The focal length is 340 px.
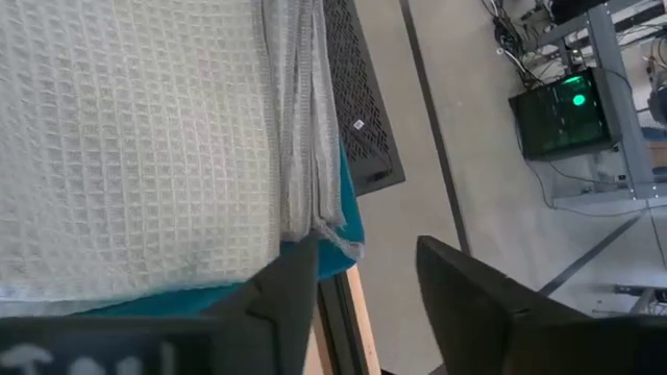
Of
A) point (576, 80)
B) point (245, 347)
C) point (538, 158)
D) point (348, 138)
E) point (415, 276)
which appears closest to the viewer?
point (245, 347)

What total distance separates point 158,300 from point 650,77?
2.833 metres

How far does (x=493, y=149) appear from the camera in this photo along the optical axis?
204.6cm

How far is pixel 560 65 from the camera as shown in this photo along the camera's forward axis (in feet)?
7.647

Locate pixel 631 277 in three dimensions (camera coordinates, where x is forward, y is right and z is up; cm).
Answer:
(281.7, 249.1, -73.8)

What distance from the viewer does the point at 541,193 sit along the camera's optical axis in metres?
2.297

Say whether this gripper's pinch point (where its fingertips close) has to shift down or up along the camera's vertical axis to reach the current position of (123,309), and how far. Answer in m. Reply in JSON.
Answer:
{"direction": "down", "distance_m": 0.038}

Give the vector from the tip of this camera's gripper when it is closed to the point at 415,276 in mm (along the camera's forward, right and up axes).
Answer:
(1368, 333, -361)

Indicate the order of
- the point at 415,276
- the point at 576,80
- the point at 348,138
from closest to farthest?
1. the point at 348,138
2. the point at 415,276
3. the point at 576,80

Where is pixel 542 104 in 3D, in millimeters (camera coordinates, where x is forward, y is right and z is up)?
(2138, 1317, 552)

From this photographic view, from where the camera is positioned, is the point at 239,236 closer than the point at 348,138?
Yes

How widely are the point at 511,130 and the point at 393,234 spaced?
132.5 cm

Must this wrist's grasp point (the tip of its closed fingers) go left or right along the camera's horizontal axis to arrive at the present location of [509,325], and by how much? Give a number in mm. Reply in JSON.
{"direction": "right", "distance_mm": 20}

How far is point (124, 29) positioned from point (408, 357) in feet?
4.860

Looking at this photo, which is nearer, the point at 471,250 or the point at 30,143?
the point at 30,143

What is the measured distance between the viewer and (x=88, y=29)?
16.4 cm

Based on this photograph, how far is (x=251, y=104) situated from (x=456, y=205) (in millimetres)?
1687

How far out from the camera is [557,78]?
2279 mm

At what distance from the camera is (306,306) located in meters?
0.086

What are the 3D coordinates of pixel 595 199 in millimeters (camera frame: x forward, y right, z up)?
(2275, 1768, -61)

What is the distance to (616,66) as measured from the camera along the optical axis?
2008 millimetres

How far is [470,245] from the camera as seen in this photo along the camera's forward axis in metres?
1.746

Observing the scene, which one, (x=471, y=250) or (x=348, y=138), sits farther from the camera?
(x=471, y=250)

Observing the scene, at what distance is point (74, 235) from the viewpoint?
0.149 m

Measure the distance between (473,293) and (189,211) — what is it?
0.155 metres

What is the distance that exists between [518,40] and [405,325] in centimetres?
223.7

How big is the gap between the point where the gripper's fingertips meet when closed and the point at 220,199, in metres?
0.113
